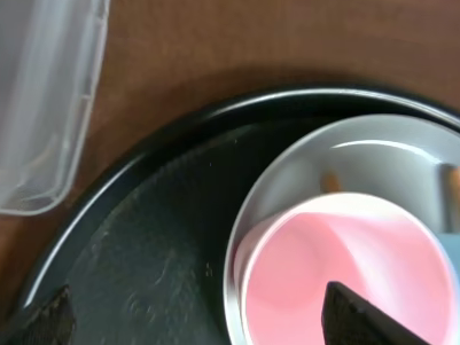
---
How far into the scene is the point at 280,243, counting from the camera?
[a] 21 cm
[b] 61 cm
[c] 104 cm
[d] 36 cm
[a]
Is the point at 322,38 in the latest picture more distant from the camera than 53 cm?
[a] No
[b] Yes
[a]
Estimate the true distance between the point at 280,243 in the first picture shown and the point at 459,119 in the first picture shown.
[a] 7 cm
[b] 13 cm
[b]
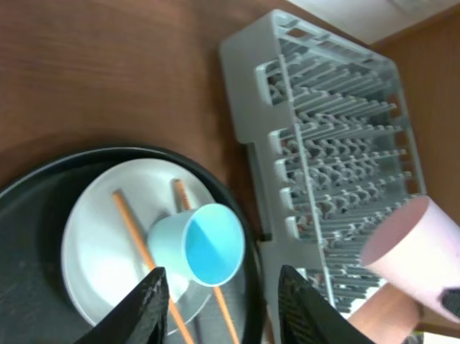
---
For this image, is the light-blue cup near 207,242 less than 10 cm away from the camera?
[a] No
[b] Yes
[a]
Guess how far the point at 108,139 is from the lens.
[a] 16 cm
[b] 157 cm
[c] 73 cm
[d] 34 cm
[d]
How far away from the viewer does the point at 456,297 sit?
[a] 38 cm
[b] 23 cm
[b]
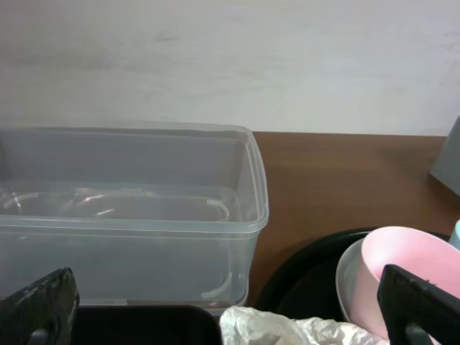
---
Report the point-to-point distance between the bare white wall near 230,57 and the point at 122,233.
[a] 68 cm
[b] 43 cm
[b]
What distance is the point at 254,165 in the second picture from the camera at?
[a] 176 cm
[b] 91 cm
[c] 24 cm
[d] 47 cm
[d]
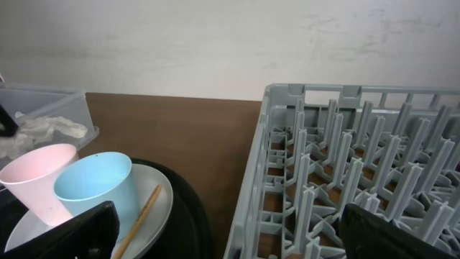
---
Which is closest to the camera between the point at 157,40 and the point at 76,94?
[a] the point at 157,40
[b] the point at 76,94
[b]
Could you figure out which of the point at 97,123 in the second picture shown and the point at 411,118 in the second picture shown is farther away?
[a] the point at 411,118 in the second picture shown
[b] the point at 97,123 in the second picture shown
[a]
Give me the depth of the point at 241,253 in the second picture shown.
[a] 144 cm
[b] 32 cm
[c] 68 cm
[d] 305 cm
[b]
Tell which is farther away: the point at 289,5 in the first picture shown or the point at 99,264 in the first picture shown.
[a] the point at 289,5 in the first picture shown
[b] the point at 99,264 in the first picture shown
[a]
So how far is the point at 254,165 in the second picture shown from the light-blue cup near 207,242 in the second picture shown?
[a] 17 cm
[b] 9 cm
[a]
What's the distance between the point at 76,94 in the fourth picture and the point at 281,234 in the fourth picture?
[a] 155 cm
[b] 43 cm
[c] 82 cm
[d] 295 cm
[b]
